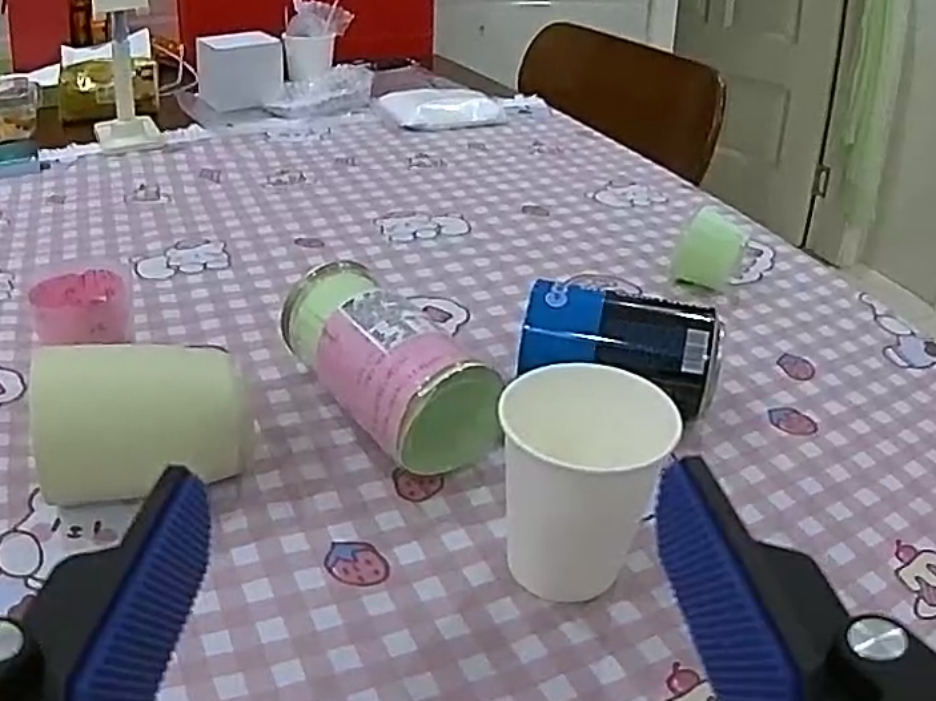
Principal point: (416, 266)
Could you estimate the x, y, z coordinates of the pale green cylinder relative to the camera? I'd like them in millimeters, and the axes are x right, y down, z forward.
(-134, 71, 353)
